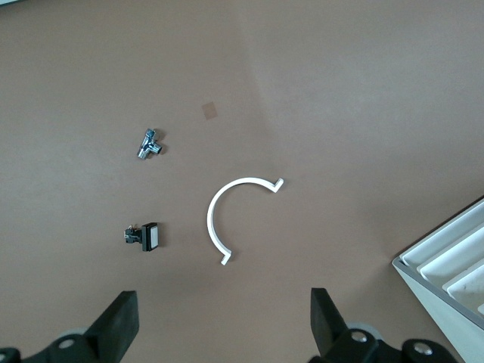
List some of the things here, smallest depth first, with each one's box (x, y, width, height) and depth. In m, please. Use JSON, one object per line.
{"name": "white curved plastic hook", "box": [206, 177, 78, 88], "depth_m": 0.554}
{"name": "small black device", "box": [124, 222, 35, 30], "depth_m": 0.556}

